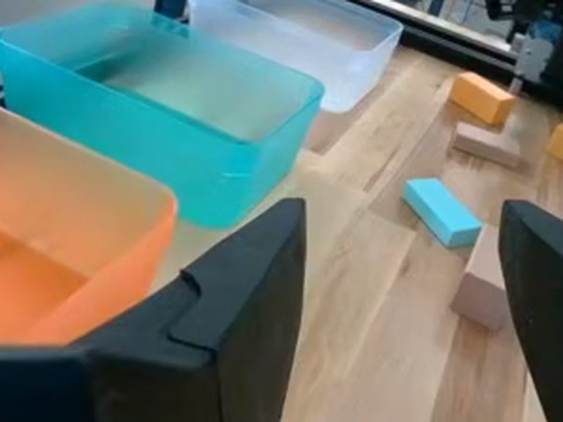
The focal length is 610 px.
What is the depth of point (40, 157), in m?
0.30
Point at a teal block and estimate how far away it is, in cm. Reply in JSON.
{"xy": [439, 210], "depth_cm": 43.1}
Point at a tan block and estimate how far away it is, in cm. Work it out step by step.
Pixel: (477, 140)
Edges: (456, 133), (518, 154)
Size in the image = √((518 − 456)² + (154 − 133)²) = 65 px
Actual size ≈ 6.1 cm
Depth = focal length × actual size ÷ size in the image = 610 × 6.1 ÷ 65 = 57.2 cm
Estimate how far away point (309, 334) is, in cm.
31.5
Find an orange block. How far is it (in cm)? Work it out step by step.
Pixel: (477, 93)
Edges: (454, 82), (507, 114)
Size in the image = √((507 − 454)² + (114 − 82)²) = 62 px
Actual size ≈ 6.6 cm
Depth = focal length × actual size ÷ size in the image = 610 × 6.6 ÷ 62 = 64.9 cm
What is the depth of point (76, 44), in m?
0.44
